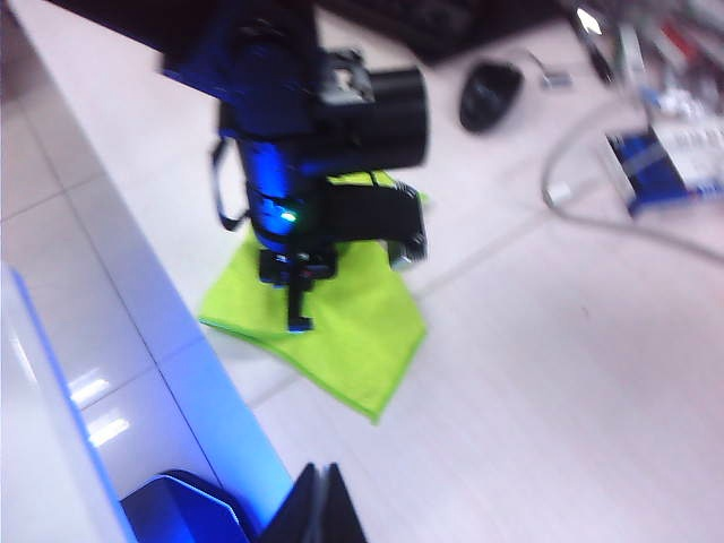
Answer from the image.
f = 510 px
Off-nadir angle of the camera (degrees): 28
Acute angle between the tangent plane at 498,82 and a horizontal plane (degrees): 7
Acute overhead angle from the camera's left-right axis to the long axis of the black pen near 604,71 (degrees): 78
